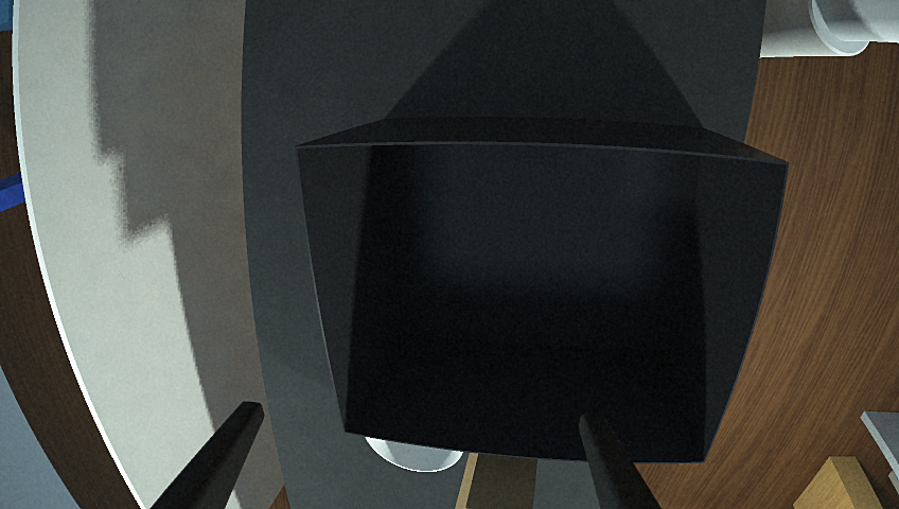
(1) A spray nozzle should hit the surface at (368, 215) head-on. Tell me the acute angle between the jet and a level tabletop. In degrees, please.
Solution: 0 degrees
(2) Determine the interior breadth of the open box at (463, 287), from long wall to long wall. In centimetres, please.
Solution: 25.1 centimeters
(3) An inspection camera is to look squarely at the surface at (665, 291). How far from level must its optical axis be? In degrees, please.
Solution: 90 degrees
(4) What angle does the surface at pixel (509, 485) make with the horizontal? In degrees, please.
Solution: 90 degrees
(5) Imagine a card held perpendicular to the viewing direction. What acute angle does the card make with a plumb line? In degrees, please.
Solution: 65 degrees
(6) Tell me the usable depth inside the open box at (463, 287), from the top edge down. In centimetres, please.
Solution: 17.5 centimeters
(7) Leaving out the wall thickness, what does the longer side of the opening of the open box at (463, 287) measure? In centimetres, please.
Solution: 31.9 centimeters
